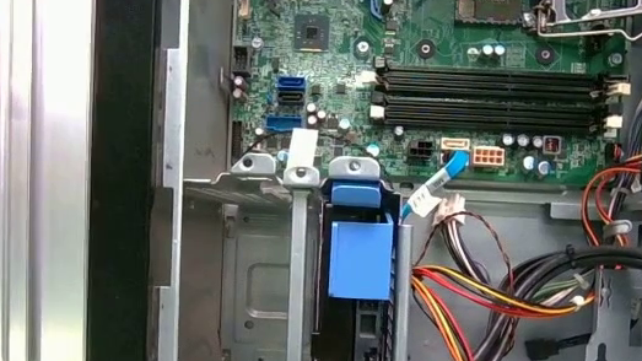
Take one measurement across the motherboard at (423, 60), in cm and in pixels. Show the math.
True span ~ 24.5 cm
Opposite edges: (232, 54), (625, 68)
Span in pixels = sqrt((625 - 232)**2 + (68 - 54)**2) = 393 px
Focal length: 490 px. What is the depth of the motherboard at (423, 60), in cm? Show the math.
Depth = focal length * true span / span in pixels = 490 * 24.5 / 393 = 30.5 cm
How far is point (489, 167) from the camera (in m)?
0.304
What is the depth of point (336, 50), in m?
0.303
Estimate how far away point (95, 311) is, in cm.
15.1
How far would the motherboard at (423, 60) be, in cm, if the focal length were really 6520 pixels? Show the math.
Depth = focal length * true span / span in pixels = 6520 * 24.5 / 393 = 406.5 cm
